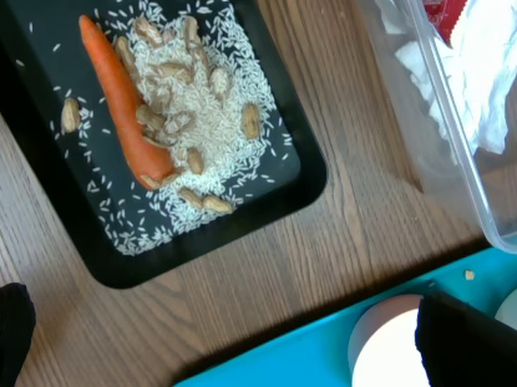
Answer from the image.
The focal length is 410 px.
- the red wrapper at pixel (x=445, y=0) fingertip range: 0.262m.
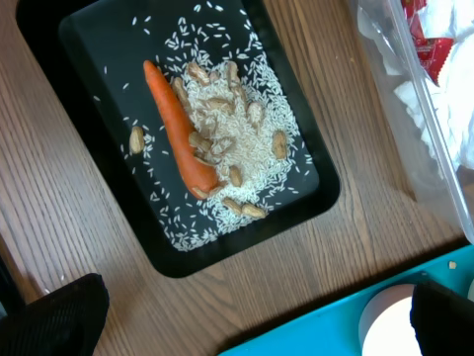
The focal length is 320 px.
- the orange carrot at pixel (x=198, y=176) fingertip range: 0.220m.
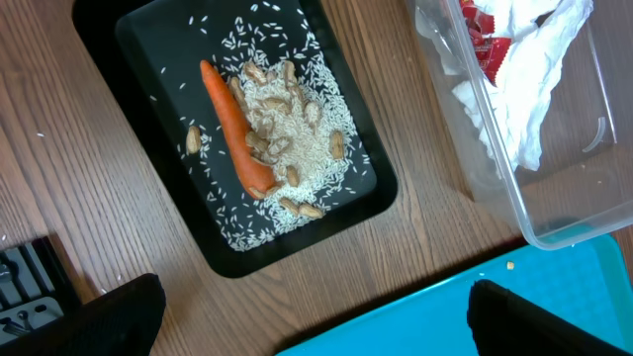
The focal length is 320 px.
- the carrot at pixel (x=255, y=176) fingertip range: 0.219m.
